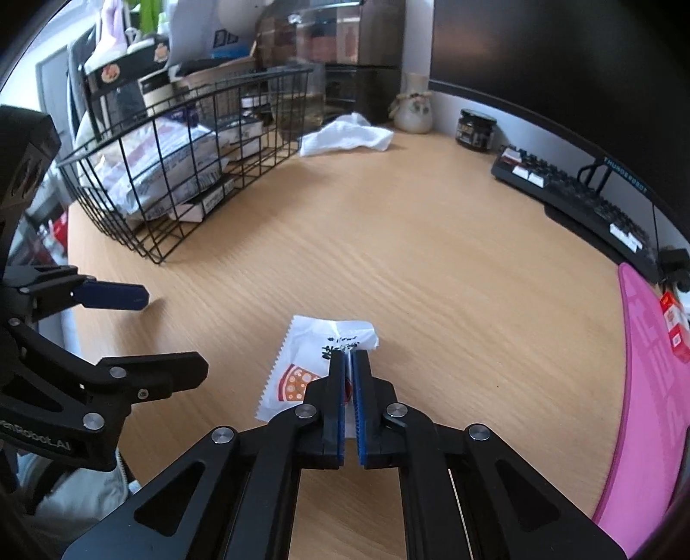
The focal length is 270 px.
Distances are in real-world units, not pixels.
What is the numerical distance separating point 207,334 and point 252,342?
3.1cm

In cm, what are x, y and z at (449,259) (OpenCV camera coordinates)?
(8.0, -2.3, 18.9)

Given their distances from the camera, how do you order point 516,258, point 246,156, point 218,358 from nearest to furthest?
point 218,358 < point 516,258 < point 246,156

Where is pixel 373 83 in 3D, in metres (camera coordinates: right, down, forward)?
(0.050, -0.345, 0.344)

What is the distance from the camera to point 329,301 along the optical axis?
6.43 inches

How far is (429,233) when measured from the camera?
0.208 meters

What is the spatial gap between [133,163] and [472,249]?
0.300 m

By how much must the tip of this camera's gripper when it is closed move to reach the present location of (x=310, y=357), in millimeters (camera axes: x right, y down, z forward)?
(-18, -2, 6)

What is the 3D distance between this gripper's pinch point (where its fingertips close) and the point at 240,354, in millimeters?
60

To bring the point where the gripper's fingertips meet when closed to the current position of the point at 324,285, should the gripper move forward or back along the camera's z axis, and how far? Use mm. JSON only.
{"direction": "forward", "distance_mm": 42}

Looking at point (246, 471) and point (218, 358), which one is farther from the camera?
point (218, 358)

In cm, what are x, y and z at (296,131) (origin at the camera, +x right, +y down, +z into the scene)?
(-6.8, -23.2, 33.6)

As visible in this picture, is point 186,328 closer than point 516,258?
Yes

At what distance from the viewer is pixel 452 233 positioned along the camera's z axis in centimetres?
20.9

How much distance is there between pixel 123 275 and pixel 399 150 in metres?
0.363

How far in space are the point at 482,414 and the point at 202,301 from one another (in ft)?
0.605

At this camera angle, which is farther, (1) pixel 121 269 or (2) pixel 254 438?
(1) pixel 121 269

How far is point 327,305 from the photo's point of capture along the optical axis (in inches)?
6.35

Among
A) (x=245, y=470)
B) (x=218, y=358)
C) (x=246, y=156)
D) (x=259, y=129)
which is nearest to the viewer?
(x=245, y=470)

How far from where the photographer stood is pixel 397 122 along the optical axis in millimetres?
394

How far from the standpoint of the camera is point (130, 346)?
13.7 cm

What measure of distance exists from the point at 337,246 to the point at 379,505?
0.553 feet

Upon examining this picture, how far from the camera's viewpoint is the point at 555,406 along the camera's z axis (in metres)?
0.111

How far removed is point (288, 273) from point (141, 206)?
0.401 feet

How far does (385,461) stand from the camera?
6.4 centimetres

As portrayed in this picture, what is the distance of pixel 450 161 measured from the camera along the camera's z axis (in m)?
0.314

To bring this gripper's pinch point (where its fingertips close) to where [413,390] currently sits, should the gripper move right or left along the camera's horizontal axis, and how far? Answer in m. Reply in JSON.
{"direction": "right", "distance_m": 0.035}
